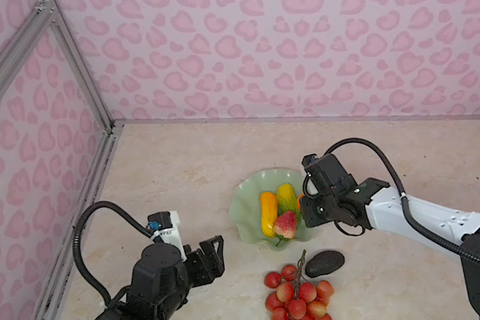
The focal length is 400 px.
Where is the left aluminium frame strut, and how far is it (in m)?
(39, 14), 0.909 m
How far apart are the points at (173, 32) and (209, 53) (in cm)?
10.7
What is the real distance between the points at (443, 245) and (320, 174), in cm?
30.2
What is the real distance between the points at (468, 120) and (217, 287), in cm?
89.5
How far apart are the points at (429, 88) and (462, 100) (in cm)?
12.1
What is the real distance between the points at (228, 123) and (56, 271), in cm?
59.7
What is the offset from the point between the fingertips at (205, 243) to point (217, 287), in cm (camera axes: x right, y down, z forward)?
0.6, 12.4, 11.0
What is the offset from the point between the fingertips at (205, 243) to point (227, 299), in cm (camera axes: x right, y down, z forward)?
3.2, 14.3, 9.3
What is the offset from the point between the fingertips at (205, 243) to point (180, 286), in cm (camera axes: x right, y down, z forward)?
-0.4, 2.5, -18.4
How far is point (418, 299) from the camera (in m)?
0.89
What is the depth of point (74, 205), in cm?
110.3
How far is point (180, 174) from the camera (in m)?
1.11
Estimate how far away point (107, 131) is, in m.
1.26
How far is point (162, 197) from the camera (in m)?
1.06
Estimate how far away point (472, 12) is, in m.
1.00
